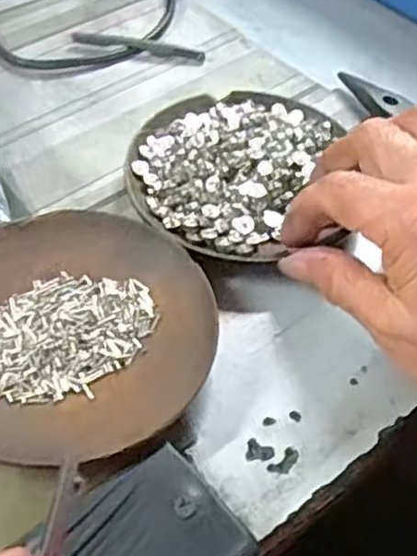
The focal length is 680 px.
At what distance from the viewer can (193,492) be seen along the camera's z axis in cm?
22.8

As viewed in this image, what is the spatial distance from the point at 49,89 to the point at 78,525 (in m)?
0.253

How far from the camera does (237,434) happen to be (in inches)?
10.00

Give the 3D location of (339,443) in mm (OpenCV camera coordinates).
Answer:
(48, 61, 254)

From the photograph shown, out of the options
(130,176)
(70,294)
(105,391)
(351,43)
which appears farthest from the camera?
(351,43)

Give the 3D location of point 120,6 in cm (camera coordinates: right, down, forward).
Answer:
(-5.7, -17.6, 44.1)

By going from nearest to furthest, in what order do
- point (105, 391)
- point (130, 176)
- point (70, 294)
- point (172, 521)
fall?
point (172, 521), point (105, 391), point (70, 294), point (130, 176)

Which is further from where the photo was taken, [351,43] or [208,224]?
[351,43]

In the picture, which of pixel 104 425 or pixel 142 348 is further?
pixel 142 348

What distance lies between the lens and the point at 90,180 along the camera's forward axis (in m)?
0.337

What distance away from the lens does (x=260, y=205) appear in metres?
0.309

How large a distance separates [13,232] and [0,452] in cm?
10.2

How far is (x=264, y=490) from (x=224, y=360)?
0.054 metres

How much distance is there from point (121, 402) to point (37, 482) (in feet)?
0.128

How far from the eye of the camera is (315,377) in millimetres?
273

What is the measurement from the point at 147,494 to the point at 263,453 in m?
0.047

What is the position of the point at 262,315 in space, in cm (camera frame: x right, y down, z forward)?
(2.3, 1.6, 29.0)

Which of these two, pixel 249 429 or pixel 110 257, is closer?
pixel 249 429

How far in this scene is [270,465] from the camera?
24.8 cm

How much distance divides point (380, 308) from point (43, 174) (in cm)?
18.1

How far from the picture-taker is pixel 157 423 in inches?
9.36

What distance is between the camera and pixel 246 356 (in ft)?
0.910

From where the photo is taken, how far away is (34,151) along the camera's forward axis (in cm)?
34.9
